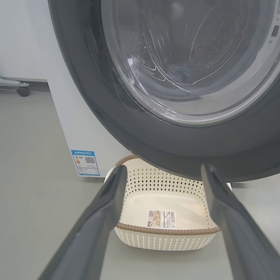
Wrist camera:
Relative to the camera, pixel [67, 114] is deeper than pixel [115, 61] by 9.4 centimetres.
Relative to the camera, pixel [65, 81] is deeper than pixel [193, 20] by 8.5 centimetres.
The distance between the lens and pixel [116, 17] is 36.3 centimetres.
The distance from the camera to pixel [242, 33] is 34.9 centimetres.
